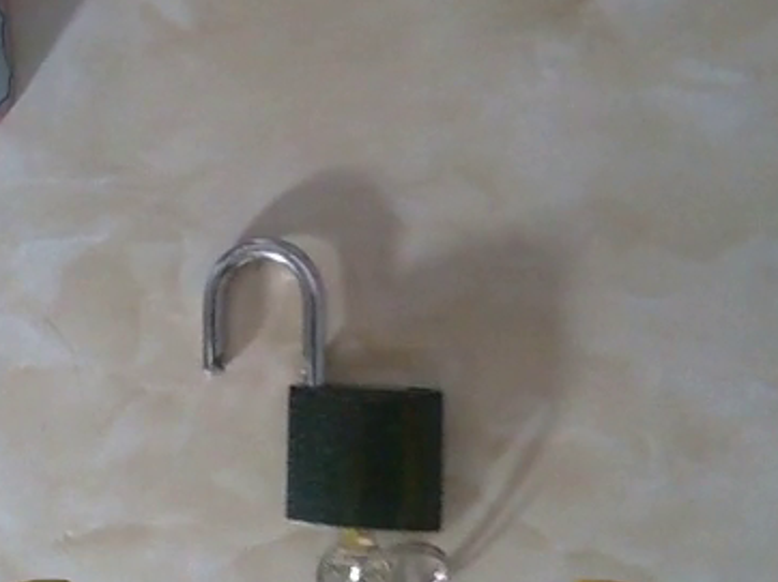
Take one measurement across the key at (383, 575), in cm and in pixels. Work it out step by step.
True span ~ 2.8 cm
Opposite edges: (317, 575), (448, 575)
Span in pixels = 448 - 317 = 131 px
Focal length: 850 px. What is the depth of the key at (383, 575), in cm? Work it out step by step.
Distance = focal length * true span / span in pixels = 850 * 2.8 / 131 = 18.2 cm
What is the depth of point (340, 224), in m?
0.182
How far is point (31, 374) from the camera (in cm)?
18.8
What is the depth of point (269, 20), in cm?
18.4
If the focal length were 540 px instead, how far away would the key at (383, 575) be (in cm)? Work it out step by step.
Distance = focal length * true span / span in pixels = 540 * 2.8 / 131 = 11.5 cm
